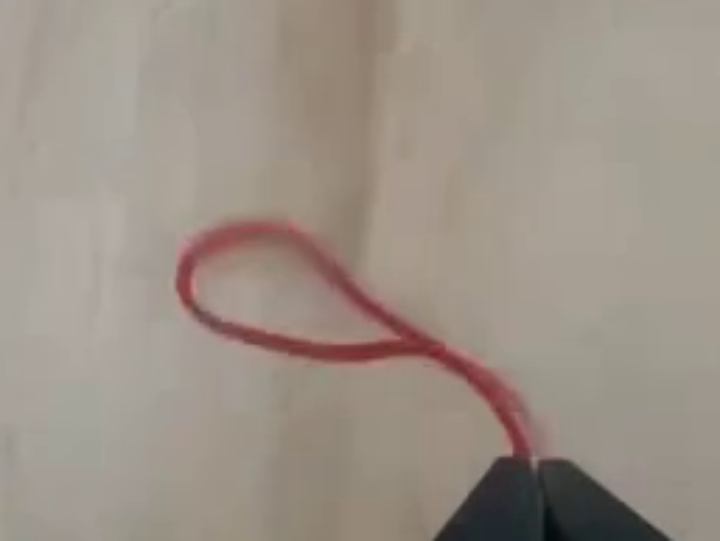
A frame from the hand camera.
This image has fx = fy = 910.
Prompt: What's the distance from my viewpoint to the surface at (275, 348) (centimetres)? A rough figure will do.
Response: 18 cm or so.

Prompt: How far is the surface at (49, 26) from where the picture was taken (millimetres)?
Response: 187 mm from the camera.

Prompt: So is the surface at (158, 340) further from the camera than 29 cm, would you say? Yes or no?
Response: no

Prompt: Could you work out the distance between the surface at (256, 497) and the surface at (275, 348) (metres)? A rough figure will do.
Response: Close to 0.03 m.

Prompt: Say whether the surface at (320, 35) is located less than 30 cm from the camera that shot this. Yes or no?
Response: yes

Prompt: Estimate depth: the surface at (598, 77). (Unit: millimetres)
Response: Roughly 192 mm.

